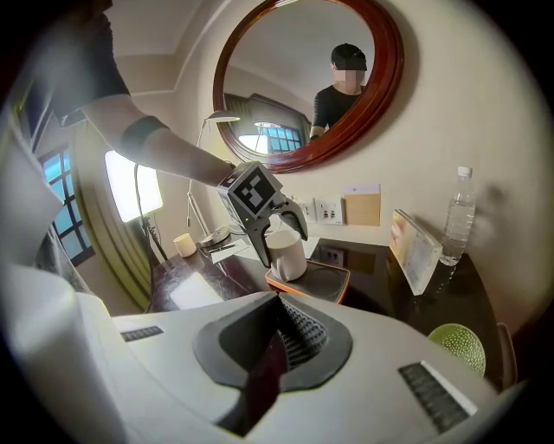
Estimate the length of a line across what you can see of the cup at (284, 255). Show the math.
Real span ≈ 6.8 cm
Opposite edges: (271, 258), (304, 251)
Span in the image = sqrt((304 - 271)^2 + (258 - 251)^2) = 34 px
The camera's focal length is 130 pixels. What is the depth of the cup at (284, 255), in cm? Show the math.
Distance from the camera = focal length * real span / span in the image = 130 * 6.8 / 34 = 26.0 cm
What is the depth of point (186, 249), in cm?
53.9
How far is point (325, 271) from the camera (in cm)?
27.6
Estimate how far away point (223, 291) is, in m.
0.31
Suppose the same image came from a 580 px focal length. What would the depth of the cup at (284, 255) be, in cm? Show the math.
Distance from the camera = focal length * real span / span in the image = 580 * 6.8 / 34 = 116.0 cm
